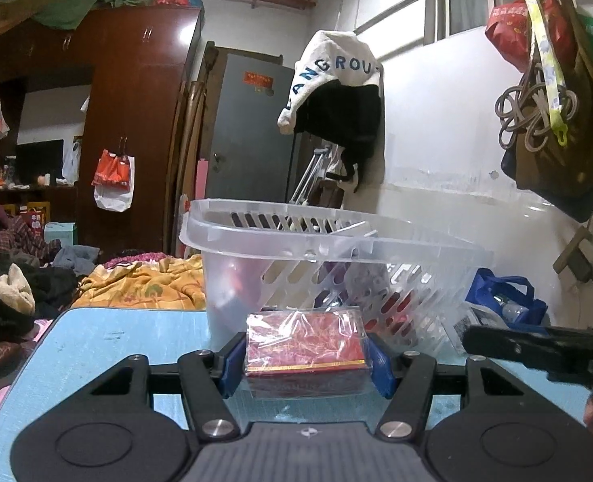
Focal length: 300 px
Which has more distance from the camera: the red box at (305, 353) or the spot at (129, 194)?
spot at (129, 194)

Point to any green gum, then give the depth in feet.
not found

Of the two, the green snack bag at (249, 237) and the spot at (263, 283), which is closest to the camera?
not in view

